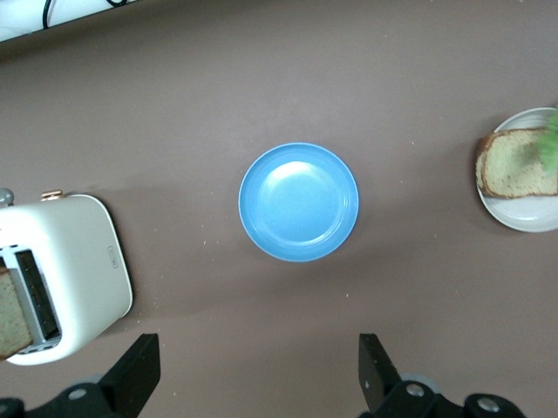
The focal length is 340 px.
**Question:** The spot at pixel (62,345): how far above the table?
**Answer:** 16.3 cm

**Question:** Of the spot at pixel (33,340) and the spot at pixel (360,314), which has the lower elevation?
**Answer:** The spot at pixel (360,314)

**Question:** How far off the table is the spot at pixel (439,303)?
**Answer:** 0.0 cm

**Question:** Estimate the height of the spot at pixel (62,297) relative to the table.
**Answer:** 16.1 cm

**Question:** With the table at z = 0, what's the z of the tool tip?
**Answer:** 42.9 cm

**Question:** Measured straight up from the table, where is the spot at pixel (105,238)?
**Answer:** 4.5 cm

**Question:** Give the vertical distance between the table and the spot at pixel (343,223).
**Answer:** 1.5 cm

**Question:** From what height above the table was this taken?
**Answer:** 58.3 cm

